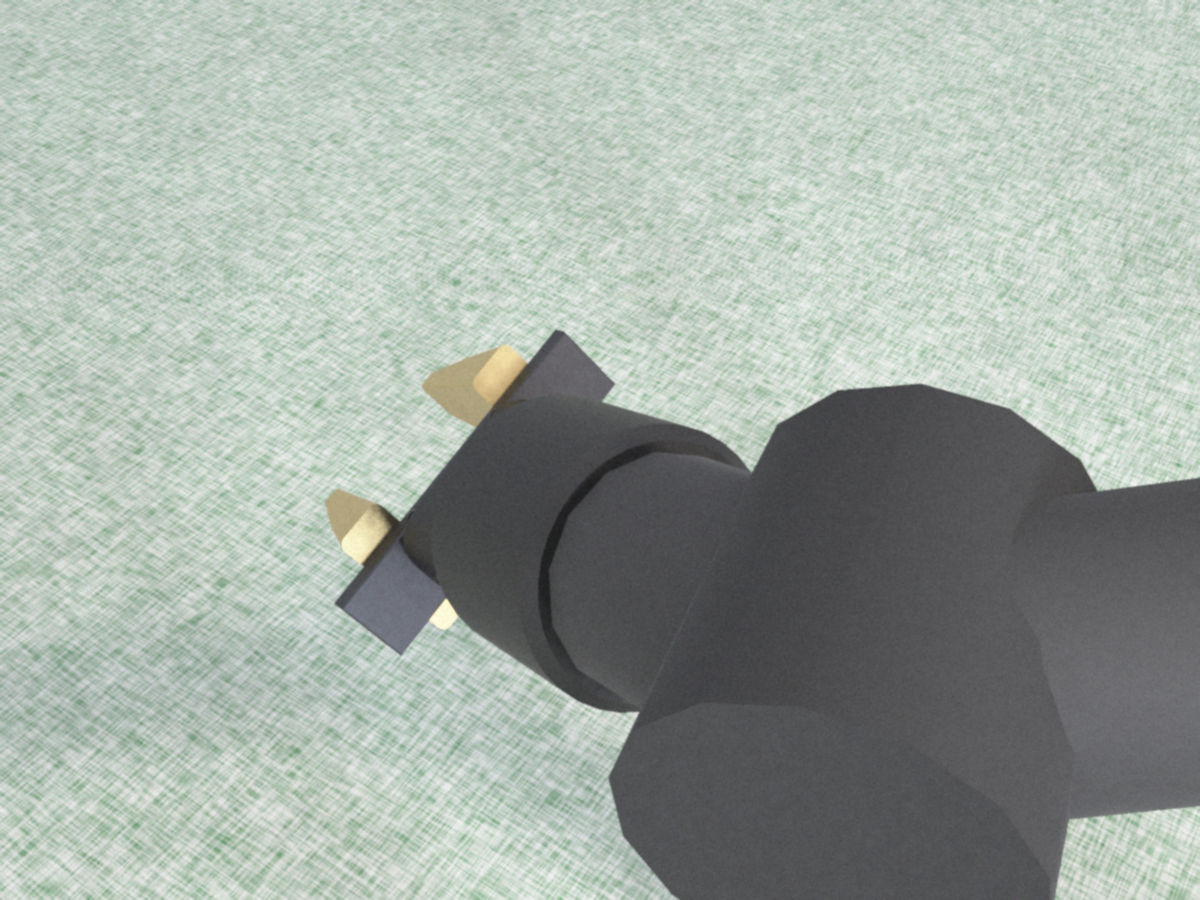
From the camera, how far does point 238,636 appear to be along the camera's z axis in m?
0.824

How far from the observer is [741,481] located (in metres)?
0.264

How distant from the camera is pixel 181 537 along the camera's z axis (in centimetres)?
87.9

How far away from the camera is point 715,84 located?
1318 millimetres

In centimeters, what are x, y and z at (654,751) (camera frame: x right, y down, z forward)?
(0.8, 4.5, 21.1)

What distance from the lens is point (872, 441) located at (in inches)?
9.19

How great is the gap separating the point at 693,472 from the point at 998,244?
3.078ft

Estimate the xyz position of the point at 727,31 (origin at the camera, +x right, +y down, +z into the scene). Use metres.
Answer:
(0.126, -0.415, 1.396)

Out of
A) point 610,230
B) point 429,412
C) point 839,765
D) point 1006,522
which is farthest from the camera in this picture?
point 610,230

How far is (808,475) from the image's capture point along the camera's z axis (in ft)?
0.763

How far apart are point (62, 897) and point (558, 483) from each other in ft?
1.760

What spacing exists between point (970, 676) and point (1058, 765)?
21mm

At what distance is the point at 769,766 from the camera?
0.203 metres

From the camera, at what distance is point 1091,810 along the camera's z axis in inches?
8.72

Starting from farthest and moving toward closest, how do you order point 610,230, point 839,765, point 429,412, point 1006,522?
point 610,230, point 429,412, point 1006,522, point 839,765

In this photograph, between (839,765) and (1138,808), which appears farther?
(1138,808)

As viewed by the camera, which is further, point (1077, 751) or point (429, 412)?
point (429, 412)

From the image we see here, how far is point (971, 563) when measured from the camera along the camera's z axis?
212 mm

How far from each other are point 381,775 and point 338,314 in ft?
1.333

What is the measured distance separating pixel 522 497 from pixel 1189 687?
13.5cm

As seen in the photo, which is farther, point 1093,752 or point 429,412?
point 429,412

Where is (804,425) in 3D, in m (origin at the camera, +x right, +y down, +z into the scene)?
(0.036, -0.004, 0.249)

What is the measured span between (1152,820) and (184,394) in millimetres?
669
